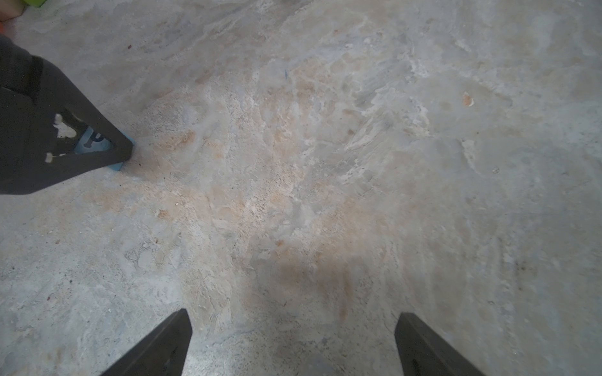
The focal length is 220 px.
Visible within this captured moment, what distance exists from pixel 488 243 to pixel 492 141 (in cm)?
6.9

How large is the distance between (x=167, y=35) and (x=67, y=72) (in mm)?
116

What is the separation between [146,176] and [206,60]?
120mm

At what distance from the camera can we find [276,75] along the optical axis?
0.654ft

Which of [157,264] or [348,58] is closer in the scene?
[157,264]

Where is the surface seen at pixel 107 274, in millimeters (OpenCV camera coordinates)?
(-141, 59, 148)

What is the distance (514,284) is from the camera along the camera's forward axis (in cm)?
12.6

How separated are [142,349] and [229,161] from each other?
0.128 meters

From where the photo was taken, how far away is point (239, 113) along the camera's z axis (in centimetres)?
18.9

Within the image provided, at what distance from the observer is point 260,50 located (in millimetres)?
212

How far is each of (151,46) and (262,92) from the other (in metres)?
0.145

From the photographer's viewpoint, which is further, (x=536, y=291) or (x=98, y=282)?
(x=98, y=282)

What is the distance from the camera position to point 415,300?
0.127 metres

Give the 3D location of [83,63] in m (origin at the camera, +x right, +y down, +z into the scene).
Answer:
(-0.240, -0.128, 0.234)

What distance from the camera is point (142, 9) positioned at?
0.838ft

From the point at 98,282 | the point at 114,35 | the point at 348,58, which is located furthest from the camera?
the point at 114,35

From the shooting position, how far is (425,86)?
0.590ft

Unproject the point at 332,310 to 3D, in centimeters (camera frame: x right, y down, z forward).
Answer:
(1.9, 7.0, 12.9)

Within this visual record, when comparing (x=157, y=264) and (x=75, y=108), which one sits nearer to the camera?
(x=75, y=108)

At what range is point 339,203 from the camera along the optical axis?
152 mm

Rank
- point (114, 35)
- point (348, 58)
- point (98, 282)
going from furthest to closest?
1. point (114, 35)
2. point (348, 58)
3. point (98, 282)

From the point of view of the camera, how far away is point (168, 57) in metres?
0.222
